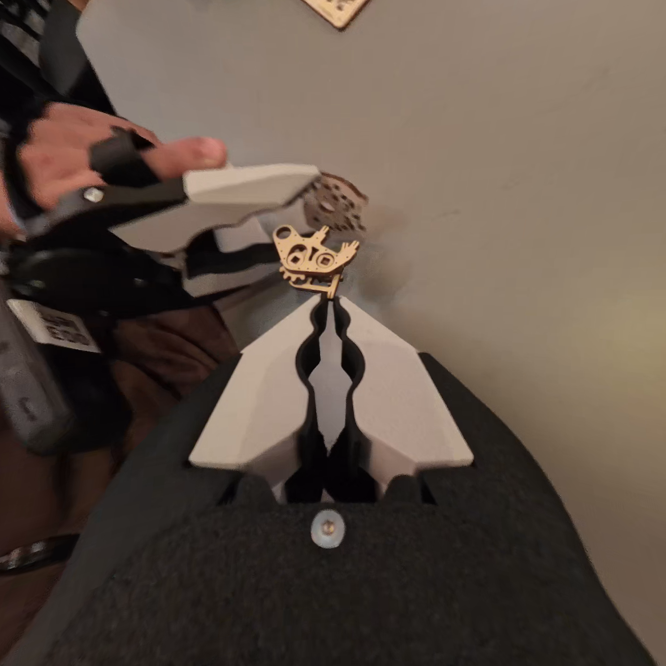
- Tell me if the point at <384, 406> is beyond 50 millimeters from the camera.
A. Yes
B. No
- A
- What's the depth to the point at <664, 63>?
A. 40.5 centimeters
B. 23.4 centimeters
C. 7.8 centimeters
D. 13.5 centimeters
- D
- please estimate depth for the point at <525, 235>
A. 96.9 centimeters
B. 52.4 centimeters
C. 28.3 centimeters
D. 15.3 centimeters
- D
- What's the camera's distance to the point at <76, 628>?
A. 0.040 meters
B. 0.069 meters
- A
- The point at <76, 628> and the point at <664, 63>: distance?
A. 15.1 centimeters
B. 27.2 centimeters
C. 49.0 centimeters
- B
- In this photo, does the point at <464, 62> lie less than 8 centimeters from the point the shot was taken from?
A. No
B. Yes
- A
